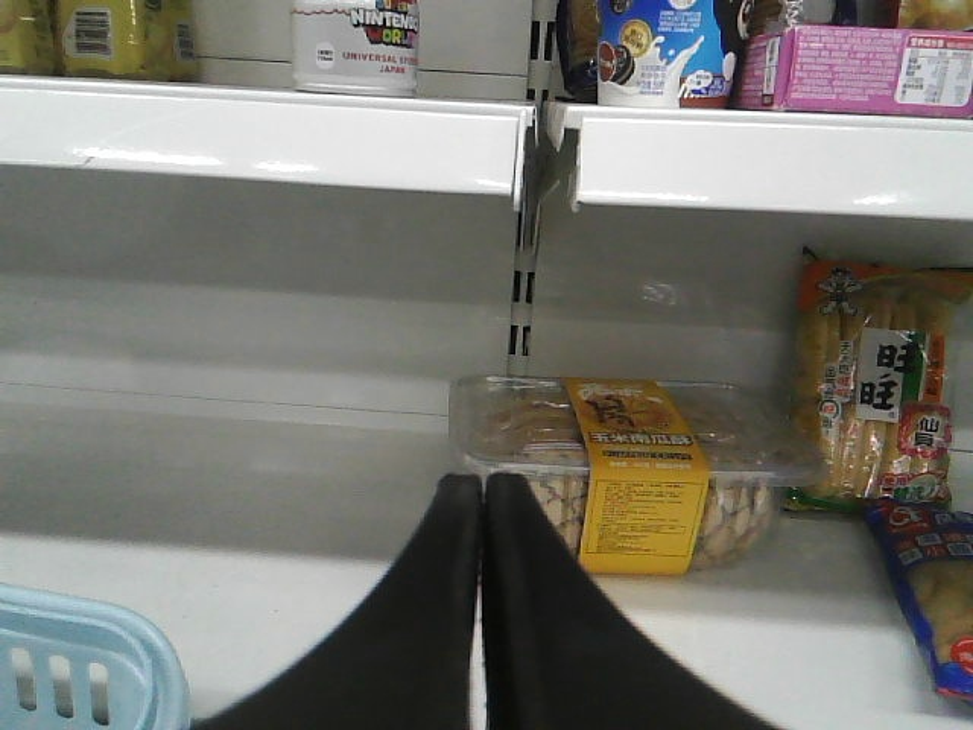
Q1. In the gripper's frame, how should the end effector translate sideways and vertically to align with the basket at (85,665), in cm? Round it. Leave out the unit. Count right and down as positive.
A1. -18, 18

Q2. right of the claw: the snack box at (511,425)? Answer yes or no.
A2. Yes

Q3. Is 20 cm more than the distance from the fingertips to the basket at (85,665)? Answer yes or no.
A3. No

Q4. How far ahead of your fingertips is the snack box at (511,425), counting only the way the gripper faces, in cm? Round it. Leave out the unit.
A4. 36

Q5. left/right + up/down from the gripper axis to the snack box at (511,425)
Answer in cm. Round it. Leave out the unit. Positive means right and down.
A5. 2, 17

